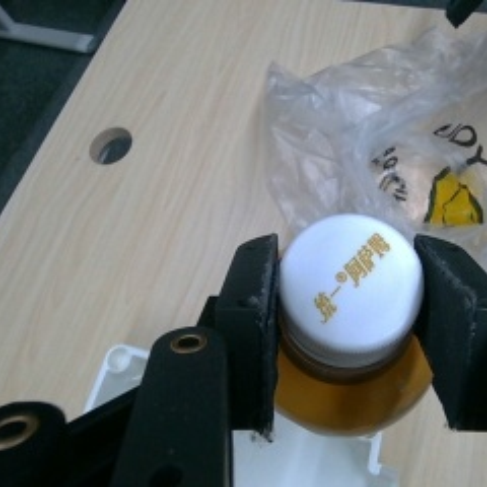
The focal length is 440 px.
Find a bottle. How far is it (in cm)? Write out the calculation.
Location: (354, 370)
Endpoints: (354, 216), (354, 435)
Span in the image = 435 - 216 = 219 px
Real span ~ 5.0 cm
Distance from the camera = focal length * real span / span in the image = 440 * 5.0 / 219 = 10.0 cm
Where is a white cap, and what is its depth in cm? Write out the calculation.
Location: (352, 268)
Endpoints: (351, 216), (351, 366)
Span in the image = 366 - 216 = 150 px
Real span ~ 3.1 cm
Distance from the camera = focal length * real span / span in the image = 440 * 3.1 / 150 = 9.1 cm
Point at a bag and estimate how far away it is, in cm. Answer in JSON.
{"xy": [416, 143], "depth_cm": 41.4}
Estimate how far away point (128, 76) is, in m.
0.52
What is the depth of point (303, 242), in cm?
9.4
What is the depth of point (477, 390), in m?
0.08
